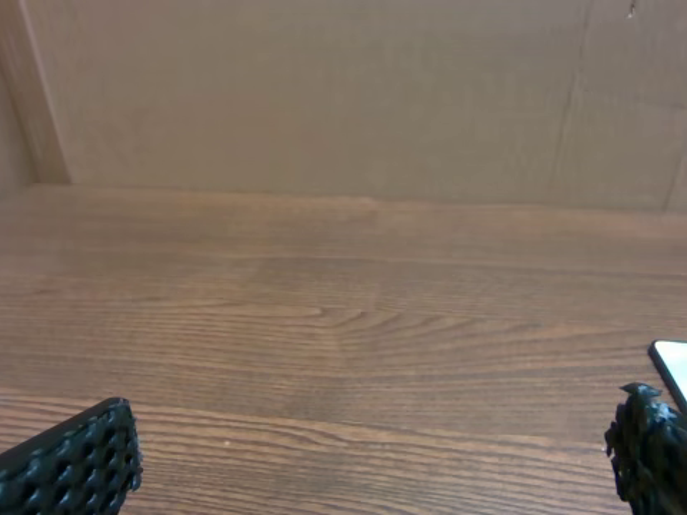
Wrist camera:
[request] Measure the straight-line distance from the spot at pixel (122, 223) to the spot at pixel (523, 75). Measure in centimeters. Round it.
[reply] 50 centimeters
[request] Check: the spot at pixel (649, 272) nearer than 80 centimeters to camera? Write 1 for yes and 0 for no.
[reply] 1
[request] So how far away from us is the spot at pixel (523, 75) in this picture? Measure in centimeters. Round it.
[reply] 52 centimeters
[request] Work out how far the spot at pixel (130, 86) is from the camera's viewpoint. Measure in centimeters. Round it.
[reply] 60 centimeters
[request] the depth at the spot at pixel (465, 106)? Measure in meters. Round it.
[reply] 0.55 meters
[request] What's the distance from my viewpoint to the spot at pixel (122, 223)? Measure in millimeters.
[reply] 567 millimeters
